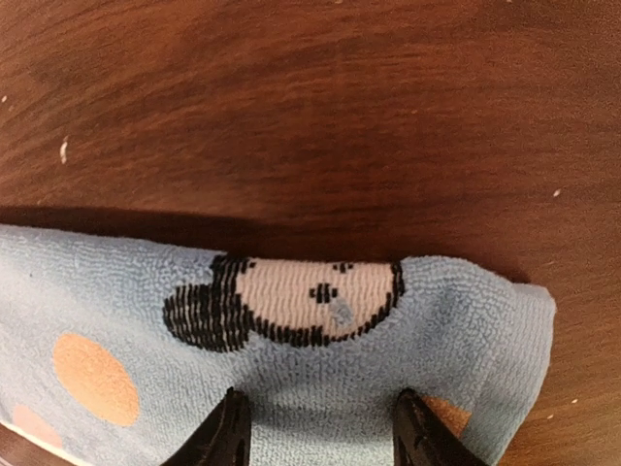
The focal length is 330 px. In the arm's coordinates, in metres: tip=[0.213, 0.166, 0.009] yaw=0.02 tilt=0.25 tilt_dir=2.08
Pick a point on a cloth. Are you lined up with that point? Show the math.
Cloth: at (128, 335)
Spot straight below the gripper: (320, 407)
Gap right in the picture ≈ -0.057 m
Gap up in the picture ≈ 0.025 m
Picture right, in the arm's axes = (cos(yaw), sin(yaw)) = (cos(0.02), sin(0.02)) = (1.000, 0.020)
Picture up, in the arm's axes = (-sin(yaw), cos(yaw)) = (-0.020, 1.000)
Move = gap right × picture right + gap up × picture up = -0.057 × (1.000, 0.020) + 0.025 × (-0.020, 1.000) = (-0.058, 0.024) m
Target = tip + move = (0.213, 0.166) + (-0.058, 0.024) = (0.155, 0.190) m
Distance to move = √((-0.058)² + 0.024²) = 0.063 m
Lined up (within 0.02 m)? 0.063 ≥ 0.02, so no
